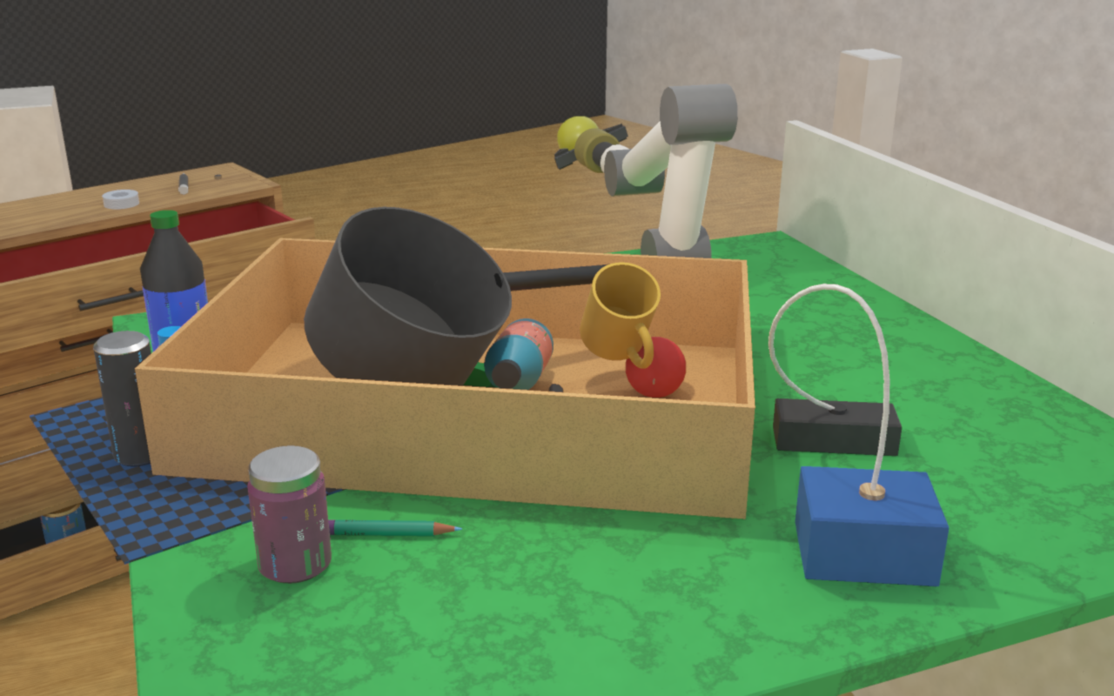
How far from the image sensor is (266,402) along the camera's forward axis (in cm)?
110.0

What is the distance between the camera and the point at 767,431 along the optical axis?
1.247 m

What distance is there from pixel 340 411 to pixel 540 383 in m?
0.315

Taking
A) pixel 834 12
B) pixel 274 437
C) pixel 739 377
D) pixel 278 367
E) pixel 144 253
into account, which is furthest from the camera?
pixel 834 12

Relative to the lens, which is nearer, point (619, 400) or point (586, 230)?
point (619, 400)

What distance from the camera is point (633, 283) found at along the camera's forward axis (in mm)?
1261

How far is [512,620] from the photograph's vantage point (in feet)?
3.100

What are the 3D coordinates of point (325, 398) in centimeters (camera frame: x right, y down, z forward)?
(-22.3, 4.9, 109.0)

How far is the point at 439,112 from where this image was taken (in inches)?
203.62

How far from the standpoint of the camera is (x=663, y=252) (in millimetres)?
1465

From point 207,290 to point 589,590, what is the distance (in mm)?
1259

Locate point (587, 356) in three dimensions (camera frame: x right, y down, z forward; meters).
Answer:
(0.038, 0.010, 1.414)

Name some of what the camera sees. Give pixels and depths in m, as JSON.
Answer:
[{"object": "pot", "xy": [418, 291], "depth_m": 1.335}, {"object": "bottle", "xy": [519, 355], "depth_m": 1.223}]

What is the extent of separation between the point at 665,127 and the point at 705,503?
0.518 m

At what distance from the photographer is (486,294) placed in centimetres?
128.2

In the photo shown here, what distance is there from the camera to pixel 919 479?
103.0cm

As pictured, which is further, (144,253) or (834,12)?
(834,12)

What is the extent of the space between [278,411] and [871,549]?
57.0 centimetres
